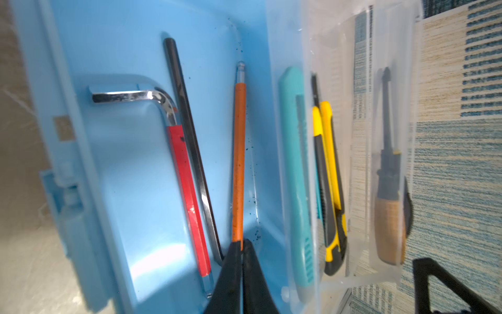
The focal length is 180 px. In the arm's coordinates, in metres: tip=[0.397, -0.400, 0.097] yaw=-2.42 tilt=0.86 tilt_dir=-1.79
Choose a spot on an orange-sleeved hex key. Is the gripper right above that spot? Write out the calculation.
Orange-sleeved hex key: pixel (238, 163)
Going straight down, the gripper lands at: (178, 216)
Error right in the image ≈ 0.060 m
Error up in the image ≈ 0.041 m
Image right, in the arm's axes = (cos(yaw), sin(yaw)) = (cos(-2.42), sin(-2.42)) = (-0.751, -0.661)
Image up, in the arm's axes = (-sin(yaw), cos(yaw)) = (0.661, -0.751)
Move = error right * image right + error up * image up = 0.060 * (-0.751, -0.661) + 0.041 * (0.661, -0.751) = (-0.018, -0.070) m
Target = tip + move = (0.397, -0.400) + (-0.018, -0.070) = (0.379, -0.470) m
Distance to move = sqrt((-0.018)^2 + (-0.070)^2) = 0.072 m
Lined up (within 0.02 m)? 0.072 >= 0.02, so no
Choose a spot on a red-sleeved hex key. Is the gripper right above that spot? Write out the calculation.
Red-sleeved hex key: pixel (187, 190)
Going straight down, the gripper lands at: (178, 216)
Error right in the image ≈ 0.004 m
Error up in the image ≈ 0.022 m
Image right, in the arm's axes = (cos(yaw), sin(yaw)) = (cos(-2.42), sin(-2.42)) = (-0.751, -0.661)
Image up, in the arm's axes = (-sin(yaw), cos(yaw)) = (0.661, -0.751)
Move = error right * image right + error up * image up = 0.004 * (-0.751, -0.661) + 0.022 * (0.661, -0.751) = (0.012, -0.019) m
Target = tip + move = (0.397, -0.400) + (0.012, -0.019) = (0.409, -0.419) m
Distance to move = sqrt(0.012^2 + (-0.019)^2) = 0.022 m
Lined up (within 0.02 m)? 0.022 >= 0.02, so no
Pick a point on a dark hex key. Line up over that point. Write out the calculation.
Dark hex key: pixel (187, 122)
Going straight down, the gripper lands at: (178, 216)
Error right in the image ≈ 0.003 m
Error up in the image ≈ 0.073 m
Image right, in the arm's axes = (cos(yaw), sin(yaw)) = (cos(-2.42), sin(-2.42)) = (-0.751, -0.661)
Image up, in the arm's axes = (-sin(yaw), cos(yaw)) = (0.661, -0.751)
Move = error right * image right + error up * image up = 0.003 * (-0.751, -0.661) + 0.073 * (0.661, -0.751) = (0.046, -0.057) m
Target = tip + move = (0.397, -0.400) + (0.046, -0.057) = (0.443, -0.457) m
Distance to move = sqrt(0.046^2 + (-0.057)^2) = 0.073 m
Lined up already (within 0.02 m)? 0.073 >= 0.02, so no
